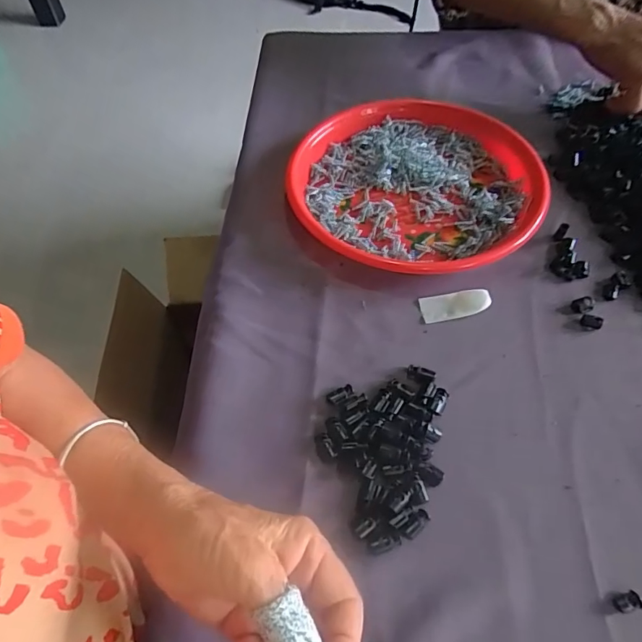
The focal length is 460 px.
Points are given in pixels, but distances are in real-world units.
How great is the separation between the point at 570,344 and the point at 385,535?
0.700 ft

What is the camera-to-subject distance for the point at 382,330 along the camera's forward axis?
39.3 cm

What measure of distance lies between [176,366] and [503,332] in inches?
24.94

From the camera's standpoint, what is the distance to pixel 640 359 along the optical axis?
1.205 feet

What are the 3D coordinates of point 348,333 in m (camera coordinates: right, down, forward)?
(0.023, 0.011, 0.388)

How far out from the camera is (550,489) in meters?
0.32

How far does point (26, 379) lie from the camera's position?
27.7 cm

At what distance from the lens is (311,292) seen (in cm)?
40.8

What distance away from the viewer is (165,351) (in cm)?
84.0

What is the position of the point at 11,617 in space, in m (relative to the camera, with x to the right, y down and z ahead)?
(-0.134, 0.128, 0.187)

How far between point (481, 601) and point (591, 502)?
0.10 meters

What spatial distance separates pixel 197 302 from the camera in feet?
2.59

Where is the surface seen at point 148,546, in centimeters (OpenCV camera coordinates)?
(-8.9, 11.6, 22.9)

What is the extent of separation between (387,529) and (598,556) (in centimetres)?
13.1

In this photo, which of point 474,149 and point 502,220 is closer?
point 502,220

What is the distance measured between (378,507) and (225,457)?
4.51 inches

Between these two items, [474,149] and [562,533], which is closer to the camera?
[562,533]

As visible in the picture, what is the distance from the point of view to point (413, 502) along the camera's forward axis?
12.03 inches

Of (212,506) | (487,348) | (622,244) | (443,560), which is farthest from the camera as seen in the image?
(622,244)

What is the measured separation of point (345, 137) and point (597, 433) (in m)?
0.37

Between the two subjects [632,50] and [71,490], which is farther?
[632,50]

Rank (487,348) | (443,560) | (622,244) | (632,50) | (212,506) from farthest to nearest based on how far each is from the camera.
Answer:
(632,50), (622,244), (487,348), (443,560), (212,506)

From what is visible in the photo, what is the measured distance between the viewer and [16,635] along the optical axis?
187mm
